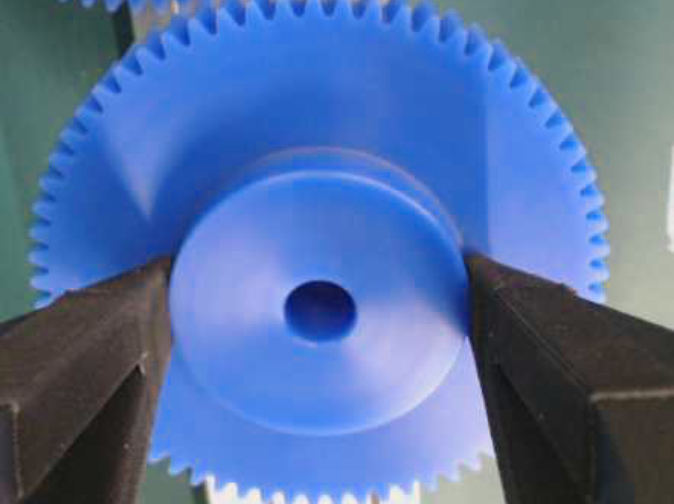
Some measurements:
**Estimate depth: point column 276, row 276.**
5.9 inches

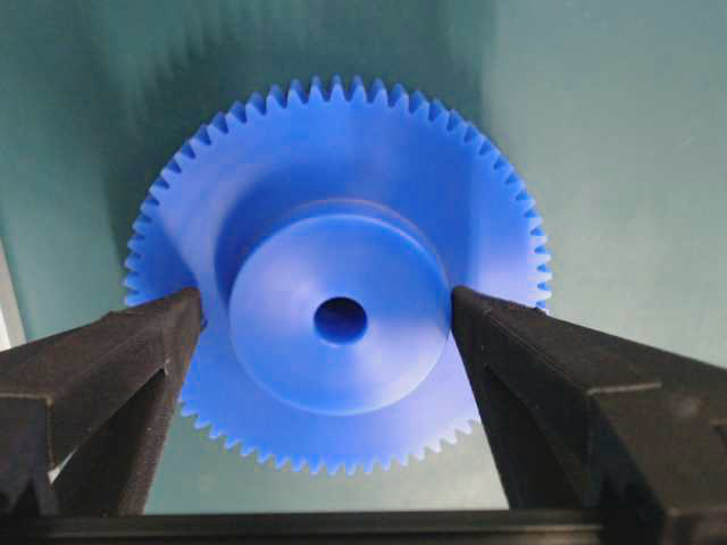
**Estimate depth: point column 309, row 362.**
6.7 inches

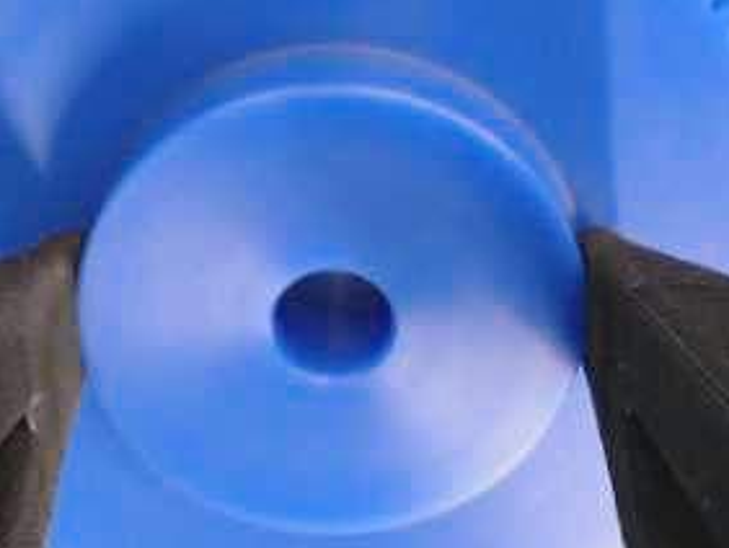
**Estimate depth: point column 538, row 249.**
5.9 inches

